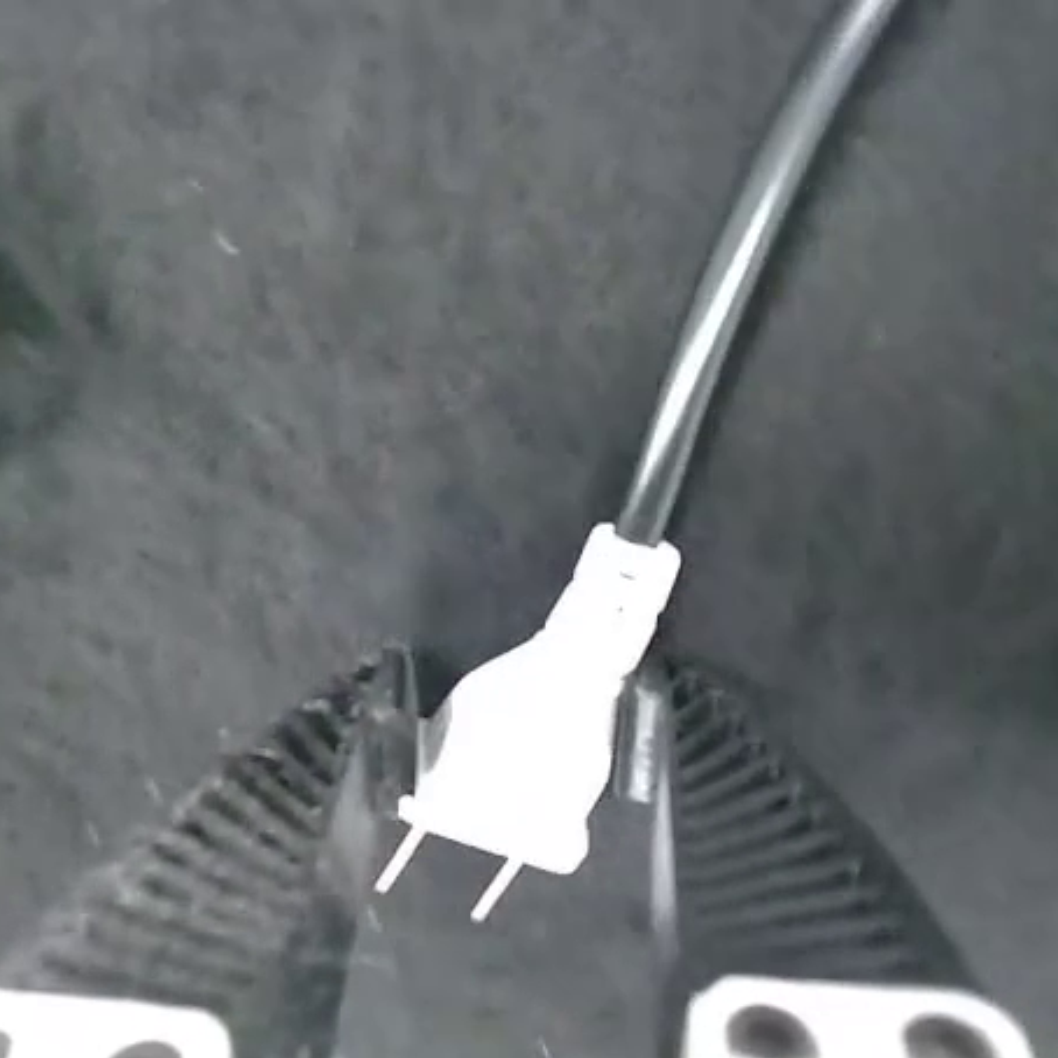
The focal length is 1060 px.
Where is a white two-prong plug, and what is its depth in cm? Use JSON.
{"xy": [516, 774], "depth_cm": 11.6}
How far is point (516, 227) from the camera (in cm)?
10.0
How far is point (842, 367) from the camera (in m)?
0.104
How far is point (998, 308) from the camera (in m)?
0.101
